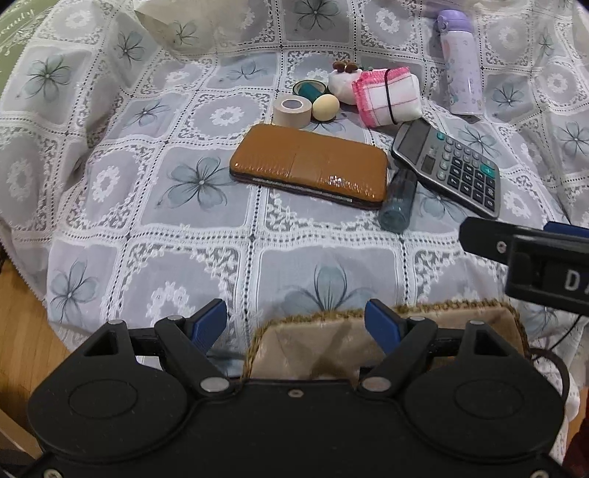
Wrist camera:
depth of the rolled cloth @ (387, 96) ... 11.2 in
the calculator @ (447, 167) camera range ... 10.7 in
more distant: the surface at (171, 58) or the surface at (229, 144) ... the surface at (171, 58)
